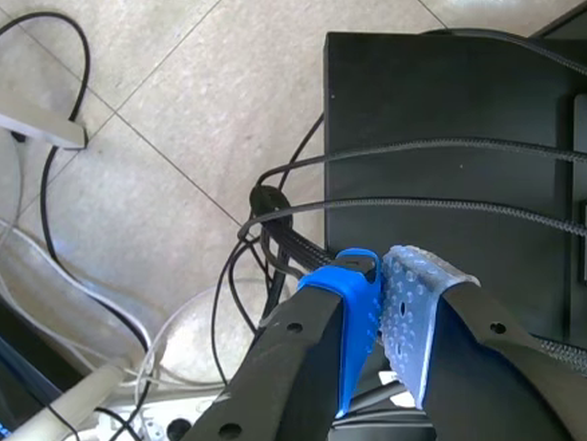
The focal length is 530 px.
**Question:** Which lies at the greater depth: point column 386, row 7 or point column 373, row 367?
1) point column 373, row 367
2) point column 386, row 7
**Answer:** 2) point column 386, row 7

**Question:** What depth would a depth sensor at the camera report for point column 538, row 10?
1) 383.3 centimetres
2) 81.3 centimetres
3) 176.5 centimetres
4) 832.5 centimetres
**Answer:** 2) 81.3 centimetres

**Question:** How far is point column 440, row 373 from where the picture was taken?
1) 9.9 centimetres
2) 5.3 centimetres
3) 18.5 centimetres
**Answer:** 1) 9.9 centimetres

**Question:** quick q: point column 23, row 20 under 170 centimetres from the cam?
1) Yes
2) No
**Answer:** 1) Yes

